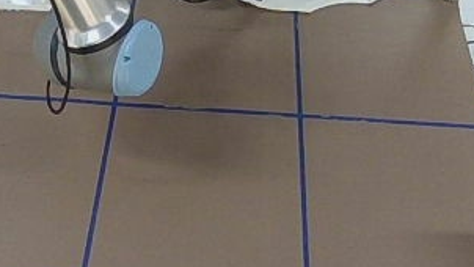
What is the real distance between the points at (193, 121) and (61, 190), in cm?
30.6
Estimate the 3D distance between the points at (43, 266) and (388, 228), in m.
0.640
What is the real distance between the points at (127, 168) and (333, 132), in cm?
43.4
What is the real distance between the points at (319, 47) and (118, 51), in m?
0.655
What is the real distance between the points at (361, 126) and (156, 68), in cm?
52.4
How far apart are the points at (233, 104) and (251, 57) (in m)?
0.144
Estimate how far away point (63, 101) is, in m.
1.257
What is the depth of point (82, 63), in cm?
85.7
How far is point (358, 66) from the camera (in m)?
1.314
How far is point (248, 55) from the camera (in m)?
1.335
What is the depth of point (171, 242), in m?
1.066
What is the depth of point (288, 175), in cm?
114.9
